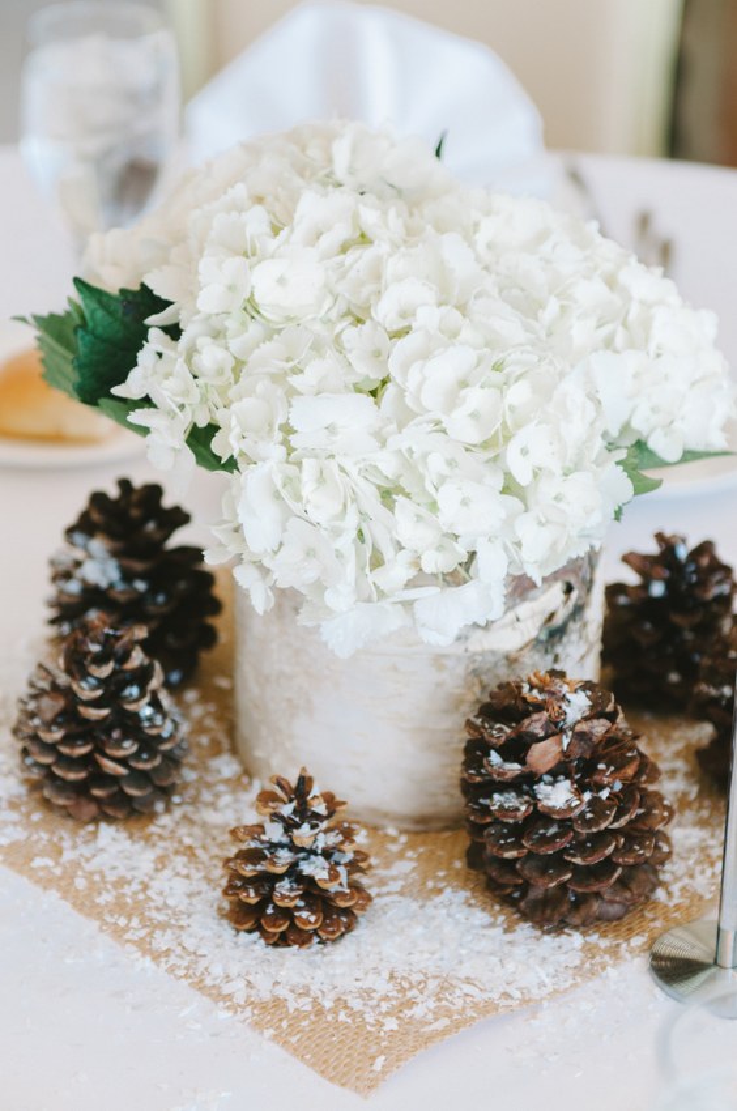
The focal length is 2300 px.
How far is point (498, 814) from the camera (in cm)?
75.2
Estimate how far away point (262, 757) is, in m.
0.842
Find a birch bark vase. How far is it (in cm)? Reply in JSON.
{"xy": [397, 696], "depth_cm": 79.8}
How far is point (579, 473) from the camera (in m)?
0.742
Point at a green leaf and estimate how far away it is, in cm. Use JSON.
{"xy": [111, 336], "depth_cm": 80.6}
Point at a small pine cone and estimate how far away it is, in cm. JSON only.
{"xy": [561, 801], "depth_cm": 74.6}
